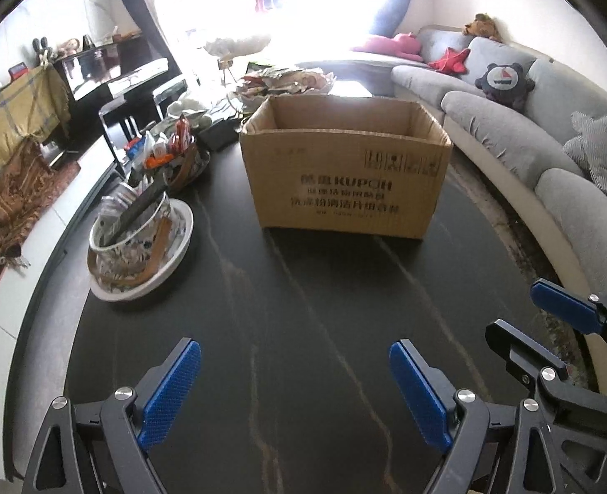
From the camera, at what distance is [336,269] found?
0.312 meters

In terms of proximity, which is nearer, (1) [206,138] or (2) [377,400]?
(2) [377,400]

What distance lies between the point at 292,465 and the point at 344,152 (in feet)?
1.013

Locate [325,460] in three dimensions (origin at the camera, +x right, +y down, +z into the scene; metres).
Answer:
(0.022, 0.189, 0.170)

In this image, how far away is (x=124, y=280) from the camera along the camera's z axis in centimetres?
29.9

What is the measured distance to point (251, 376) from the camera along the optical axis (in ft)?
0.758

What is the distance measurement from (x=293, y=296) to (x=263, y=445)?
0.167m

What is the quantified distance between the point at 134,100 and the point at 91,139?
563 millimetres

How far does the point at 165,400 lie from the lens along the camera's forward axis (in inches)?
2.73

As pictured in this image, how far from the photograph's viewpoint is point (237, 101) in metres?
0.711

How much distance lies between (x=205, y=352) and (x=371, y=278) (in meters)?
0.212

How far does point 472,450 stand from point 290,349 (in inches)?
8.81

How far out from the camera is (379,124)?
1.136 feet

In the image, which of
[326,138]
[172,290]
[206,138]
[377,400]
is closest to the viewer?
[377,400]

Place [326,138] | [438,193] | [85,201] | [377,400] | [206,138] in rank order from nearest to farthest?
[377,400] → [326,138] → [438,193] → [206,138] → [85,201]

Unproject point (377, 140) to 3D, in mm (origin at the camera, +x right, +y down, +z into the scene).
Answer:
(74, -108, 234)

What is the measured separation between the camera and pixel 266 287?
302 millimetres

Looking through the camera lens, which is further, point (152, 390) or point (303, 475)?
point (303, 475)

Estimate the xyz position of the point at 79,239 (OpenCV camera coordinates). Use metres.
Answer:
(-1.339, -0.084, 1.106)

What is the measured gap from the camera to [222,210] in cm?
40.9

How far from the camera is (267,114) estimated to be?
333 mm

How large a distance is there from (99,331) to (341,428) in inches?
13.69

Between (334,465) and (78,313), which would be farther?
(78,313)
